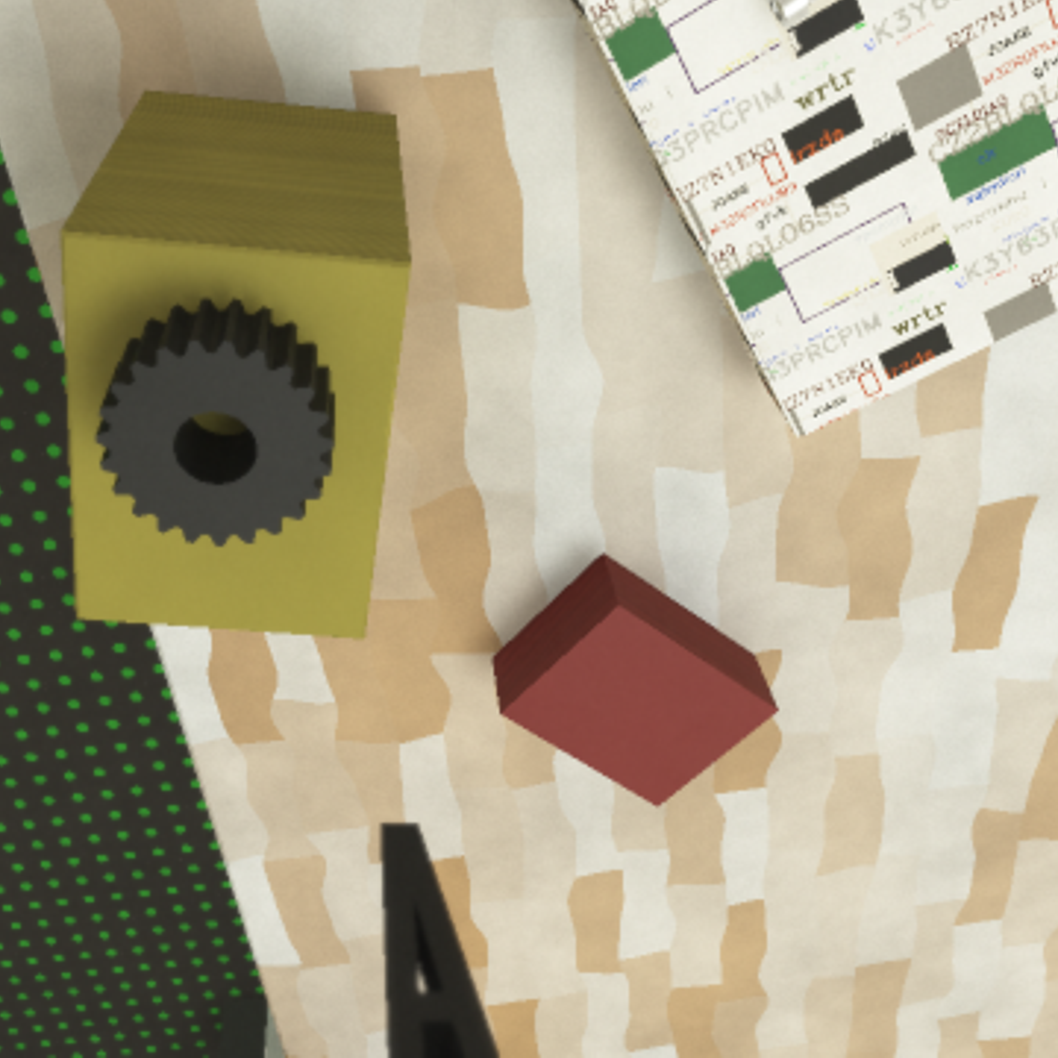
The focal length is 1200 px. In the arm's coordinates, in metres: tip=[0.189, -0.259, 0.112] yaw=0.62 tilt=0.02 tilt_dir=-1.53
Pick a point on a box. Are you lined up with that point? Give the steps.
Box: at (254, 242)
Where the gripper would land: (229, 359)
Gap right in the image ~ 0.004 m
Gap up in the image ~ 0.012 m
Image right, in the arm's axes = (cos(yaw), sin(yaw)) = (cos(0.62), sin(0.62)) = (0.814, 0.581)
Image up, in the arm's axes = (-sin(yaw), cos(yaw)) = (-0.581, 0.814)
Move = gap right * image right + gap up * image up = 0.004 * (0.814, 0.581) + 0.012 * (-0.581, 0.814) = (-0.004, 0.012) m
Goal = tip + move = (0.189, -0.259) + (-0.004, 0.012) = (0.185, -0.247) m
Distance to move = sqrt((-0.004)**2 + 0.012**2) = 0.013 m
Lined up (within 0.02 m)? 0.013 < 0.02, so yes
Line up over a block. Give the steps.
Block: at (630, 683)
Where the gripper would land: (229, 359)
Gap right in the image ~ 0.099 m
Gap up in the image ~ -0.153 m
Image right, in the arm's axes = (cos(yaw), sin(yaw)) = (cos(0.62), sin(0.62)) = (0.814, 0.581)
Image up, in the arm's axes = (-sin(yaw), cos(yaw)) = (-0.581, 0.814)
Move = gap right * image right + gap up * image up = 0.099 * (0.814, 0.581) + (-0.153) * (-0.581, 0.814) = (0.169, -0.067) m
Goal = tip + move = (0.189, -0.259) + (0.169, -0.067) = (0.358, -0.326) m
Distance to move = sqrt(0.169**2 + (-0.067)**2) = 0.182 m
Lined up to begin with (within 0.02 m)? 0.182 >= 0.02, so no
